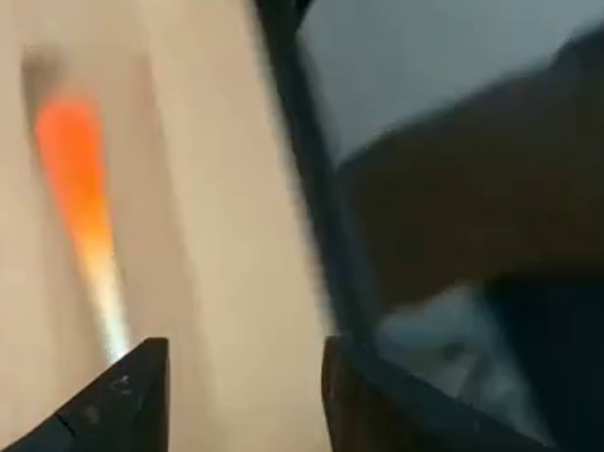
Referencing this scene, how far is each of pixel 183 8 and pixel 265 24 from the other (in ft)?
0.091

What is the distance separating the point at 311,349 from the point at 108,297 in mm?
61

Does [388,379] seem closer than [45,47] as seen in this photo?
Yes

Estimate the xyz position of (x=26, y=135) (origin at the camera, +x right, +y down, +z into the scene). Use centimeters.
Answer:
(-8.0, -2.7, 16.6)

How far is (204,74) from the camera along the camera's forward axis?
19.4 centimetres

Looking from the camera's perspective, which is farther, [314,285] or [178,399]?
[314,285]

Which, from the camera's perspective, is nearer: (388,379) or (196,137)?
(388,379)

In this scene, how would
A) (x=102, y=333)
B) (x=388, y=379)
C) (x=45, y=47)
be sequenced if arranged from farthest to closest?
(x=45, y=47)
(x=102, y=333)
(x=388, y=379)

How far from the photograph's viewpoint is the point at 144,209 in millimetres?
172

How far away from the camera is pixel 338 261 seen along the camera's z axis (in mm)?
185

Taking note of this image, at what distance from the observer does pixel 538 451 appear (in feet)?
0.225

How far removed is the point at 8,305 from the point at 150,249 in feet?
0.139

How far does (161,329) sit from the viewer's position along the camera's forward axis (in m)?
0.162

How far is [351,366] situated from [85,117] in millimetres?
122

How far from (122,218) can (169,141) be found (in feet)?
0.096

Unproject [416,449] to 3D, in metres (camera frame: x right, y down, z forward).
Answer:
(0.013, 0.026, 0.072)

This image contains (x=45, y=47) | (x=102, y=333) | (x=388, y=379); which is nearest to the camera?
(x=388, y=379)

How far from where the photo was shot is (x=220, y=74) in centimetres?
19.6

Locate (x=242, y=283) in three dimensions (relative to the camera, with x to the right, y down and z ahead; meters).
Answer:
(-0.018, 0.017, 0.175)

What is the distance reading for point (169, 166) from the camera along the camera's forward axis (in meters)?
0.179

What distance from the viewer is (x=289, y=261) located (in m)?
0.183

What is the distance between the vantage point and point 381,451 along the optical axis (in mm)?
81
